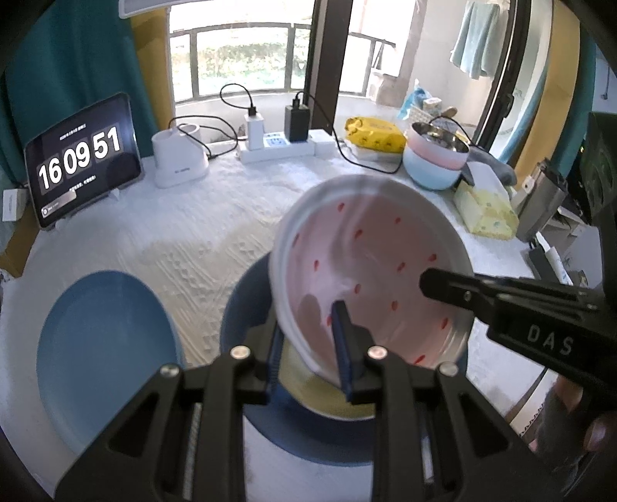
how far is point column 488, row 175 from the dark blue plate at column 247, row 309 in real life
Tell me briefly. I get 43.4 centimetres.
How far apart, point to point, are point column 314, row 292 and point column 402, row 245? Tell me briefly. roughly 6.9 centimetres
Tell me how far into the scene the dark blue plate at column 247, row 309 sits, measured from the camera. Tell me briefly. Its depth is about 14.4 centimetres.
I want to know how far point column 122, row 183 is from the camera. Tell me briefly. It's roughly 31.4 centimetres from the lens.
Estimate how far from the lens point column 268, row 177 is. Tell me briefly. It's 37.6 centimetres away.
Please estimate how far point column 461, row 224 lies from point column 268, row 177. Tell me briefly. Roughly 34.0 centimetres.
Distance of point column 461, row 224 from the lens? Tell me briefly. The camera is 34.4 centimetres from point column 461, row 224.
